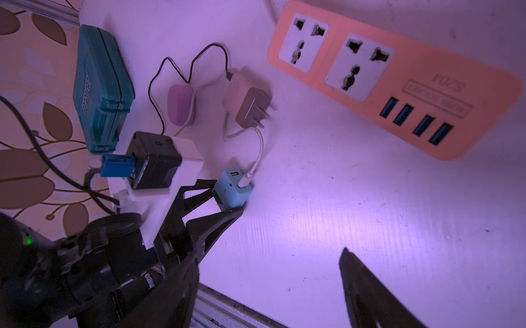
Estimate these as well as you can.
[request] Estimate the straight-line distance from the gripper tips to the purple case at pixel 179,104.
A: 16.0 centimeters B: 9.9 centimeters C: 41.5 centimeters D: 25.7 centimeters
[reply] D
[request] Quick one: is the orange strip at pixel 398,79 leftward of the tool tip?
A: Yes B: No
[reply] B
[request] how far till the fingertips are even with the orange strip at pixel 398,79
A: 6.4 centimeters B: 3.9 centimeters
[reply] A
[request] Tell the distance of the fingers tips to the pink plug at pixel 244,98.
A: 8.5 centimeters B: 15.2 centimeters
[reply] B
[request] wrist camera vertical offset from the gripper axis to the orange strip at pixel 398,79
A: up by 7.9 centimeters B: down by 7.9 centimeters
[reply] A
